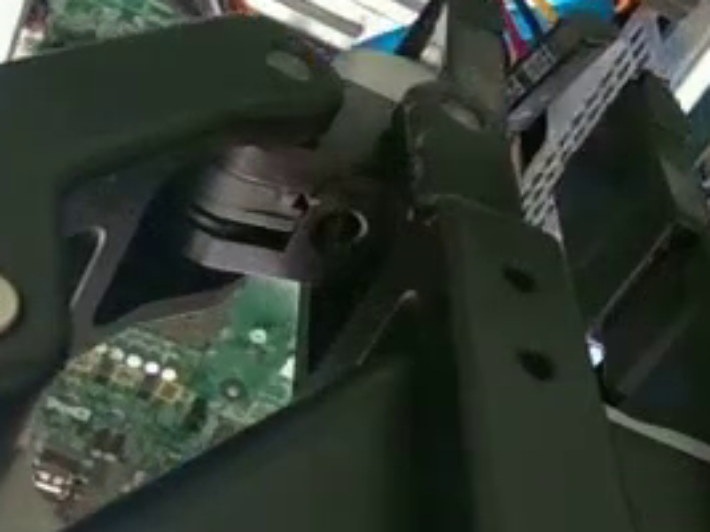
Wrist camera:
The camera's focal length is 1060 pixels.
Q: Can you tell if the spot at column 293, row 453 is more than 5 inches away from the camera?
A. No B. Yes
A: A
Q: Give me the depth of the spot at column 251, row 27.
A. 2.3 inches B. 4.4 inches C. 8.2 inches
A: B
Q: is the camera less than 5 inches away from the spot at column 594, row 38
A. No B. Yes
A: A
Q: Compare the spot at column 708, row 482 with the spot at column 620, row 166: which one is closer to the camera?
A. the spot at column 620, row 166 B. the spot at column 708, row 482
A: B
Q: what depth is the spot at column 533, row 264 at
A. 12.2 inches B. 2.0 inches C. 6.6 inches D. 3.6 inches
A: D
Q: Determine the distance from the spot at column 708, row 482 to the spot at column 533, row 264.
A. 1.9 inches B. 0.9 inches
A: B
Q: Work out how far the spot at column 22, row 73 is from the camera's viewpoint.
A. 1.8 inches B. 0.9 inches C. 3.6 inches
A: C
